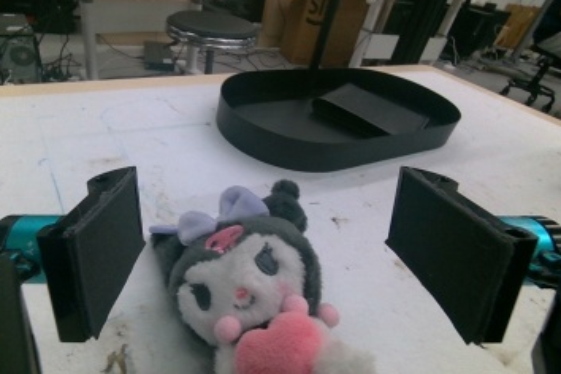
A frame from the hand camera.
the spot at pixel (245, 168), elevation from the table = 0.0 cm
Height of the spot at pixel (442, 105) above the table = 2.4 cm
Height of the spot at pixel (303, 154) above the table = 1.8 cm
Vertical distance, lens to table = 16.0 cm
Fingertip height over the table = 8.8 cm
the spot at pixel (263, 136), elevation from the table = 2.5 cm
